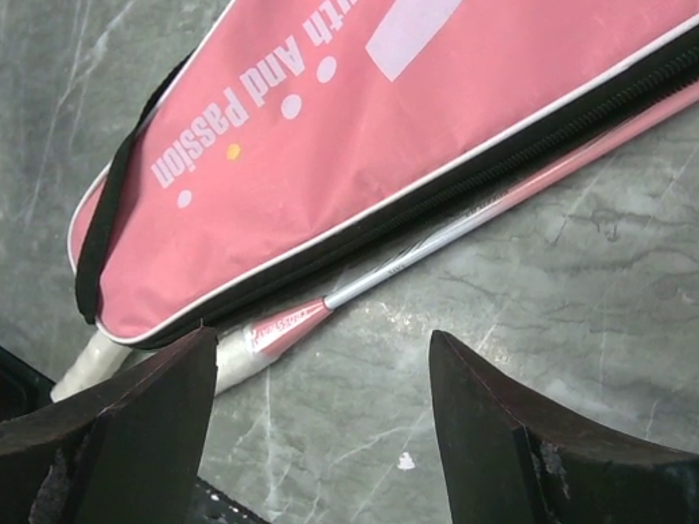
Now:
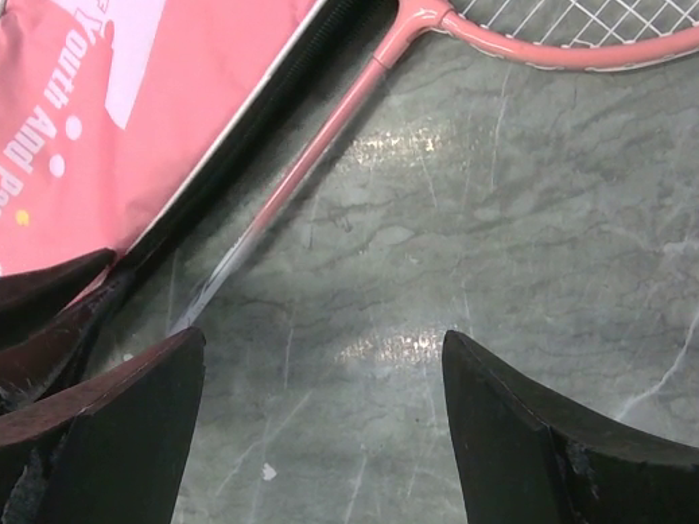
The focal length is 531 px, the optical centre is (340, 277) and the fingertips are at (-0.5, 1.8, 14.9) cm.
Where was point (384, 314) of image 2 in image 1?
[621, 346]
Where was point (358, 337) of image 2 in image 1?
[577, 360]
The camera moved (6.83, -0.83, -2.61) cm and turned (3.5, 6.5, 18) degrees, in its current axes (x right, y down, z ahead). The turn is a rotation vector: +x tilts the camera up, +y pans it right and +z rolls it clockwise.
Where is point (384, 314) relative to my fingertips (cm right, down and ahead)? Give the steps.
Match in image 1: (621, 346)
Lens distortion: small
Corrected for the turn = (621, 346) rotated by (-3.5, -6.5, -18) degrees = (562, 297)
Shift in x = 562 - 384 = 178 px
Pixels from centre = 562 - 340 = 222 px
Depth = (focal length · move right - pixels from centre · move ahead) / shift = (531 · 6.83 - 222 · (-2.61)) / 178 = (3626.73 - (-579.42)) / 178 = 4206.15 / 178 = 23.6 cm
Right of the camera = (x - centre x) · depth / focal length = (384 - 340) · 23.6 / 531 = 2.0 cm
Down from the camera = (y - centre y) · depth / focal length = (314 - 277) · 23.6 / 531 = 1.6 cm
Offset = (right, down, depth) - fingertips = (2.0, 1.6, 23.6) - (-0.5, 1.8, 14.9) = (2.5, -0.2, 8.7) cm
Between the fingers? no
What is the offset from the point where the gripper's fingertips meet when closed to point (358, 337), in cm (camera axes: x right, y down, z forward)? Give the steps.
Match in image 1: (577, 360)
Lens distortion: small
Corrected for the turn = (577, 360) rotated by (-3.5, -6.5, -18) degrees = (528, 323)
Shift in x = 528 - 358 = 170 px
Pixels from centre = 528 - 340 = 188 px
Depth = (focal length · move right - pixels from centre · move ahead) / shift = (531 · 6.83 - 188 · (-2.61)) / 170 = (3626.73 - (-490.68)) / 170 = 4117.41 / 170 = 24.2 cm
Right of the camera = (x - centre x) · depth / focal length = (358 - 340) · 24.2 / 531 = 0.8 cm
Down from the camera = (y - centre y) · depth / focal length = (337 - 277) · 24.2 / 531 = 2.7 cm
Offset = (right, down, depth) - fingertips = (0.8, 2.7, 24.2) - (-0.5, 1.8, 14.9) = (1.3, 0.9, 9.3) cm
Between the fingers? no
